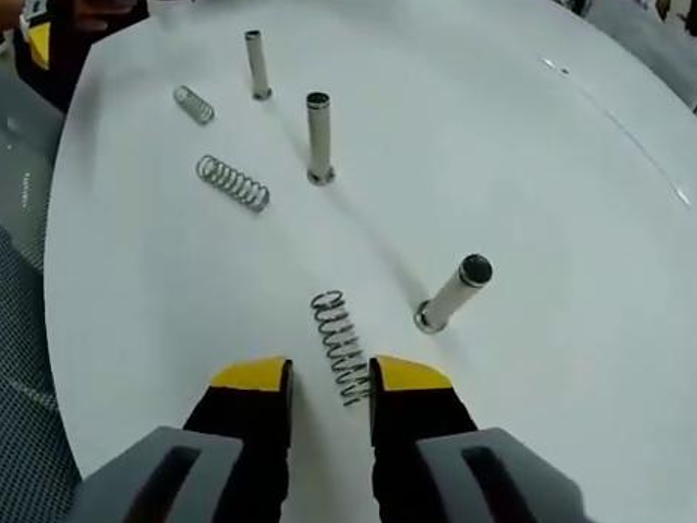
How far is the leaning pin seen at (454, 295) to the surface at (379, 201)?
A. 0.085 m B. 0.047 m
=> A
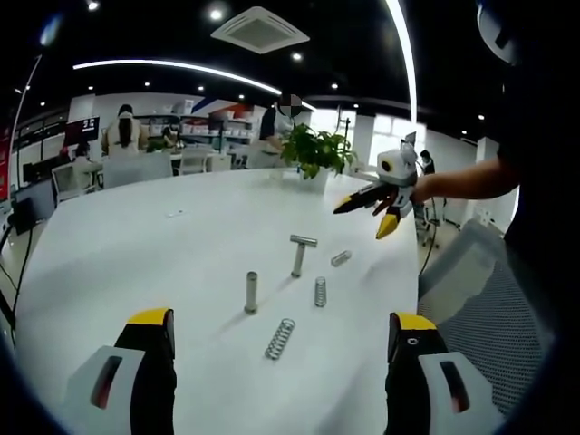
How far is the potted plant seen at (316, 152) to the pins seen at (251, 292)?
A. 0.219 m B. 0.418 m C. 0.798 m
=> C
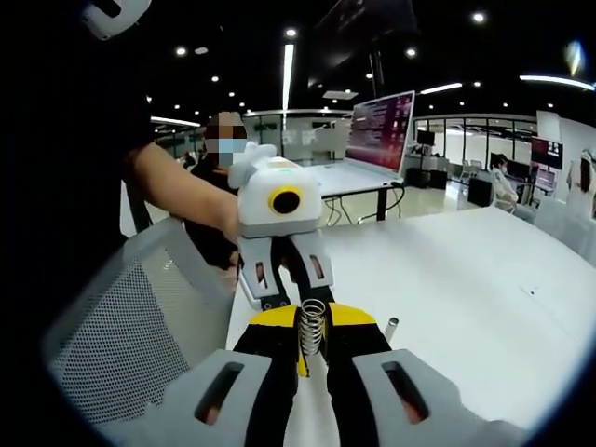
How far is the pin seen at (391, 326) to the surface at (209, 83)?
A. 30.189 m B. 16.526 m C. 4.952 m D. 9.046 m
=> C
